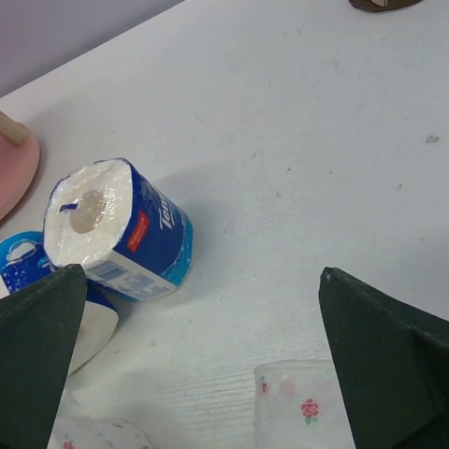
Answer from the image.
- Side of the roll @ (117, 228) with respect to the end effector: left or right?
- Left
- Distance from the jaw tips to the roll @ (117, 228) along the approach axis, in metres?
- 0.13 m
